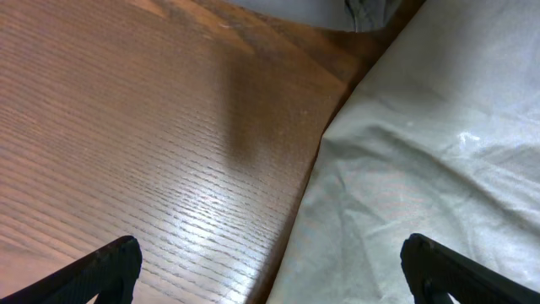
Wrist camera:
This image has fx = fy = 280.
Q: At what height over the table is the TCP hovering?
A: Approx. 0.092 m.
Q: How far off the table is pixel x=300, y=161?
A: Approx. 0.000 m.
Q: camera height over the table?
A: Approx. 0.182 m.
